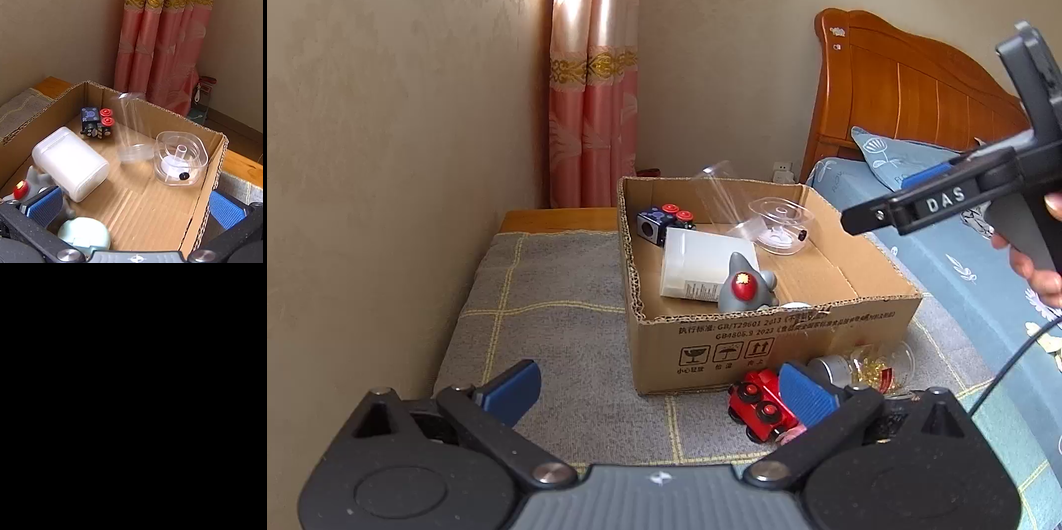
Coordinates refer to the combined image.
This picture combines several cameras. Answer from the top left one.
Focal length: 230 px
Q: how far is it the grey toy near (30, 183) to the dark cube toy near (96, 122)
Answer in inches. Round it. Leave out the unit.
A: 7
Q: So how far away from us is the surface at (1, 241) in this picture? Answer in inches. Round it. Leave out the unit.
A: 2
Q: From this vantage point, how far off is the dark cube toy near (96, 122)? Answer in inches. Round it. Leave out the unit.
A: 14
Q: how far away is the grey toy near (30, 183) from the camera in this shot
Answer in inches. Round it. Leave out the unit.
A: 8
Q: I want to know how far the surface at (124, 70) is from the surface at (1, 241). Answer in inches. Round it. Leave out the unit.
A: 28
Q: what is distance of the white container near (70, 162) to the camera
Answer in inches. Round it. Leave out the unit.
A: 10
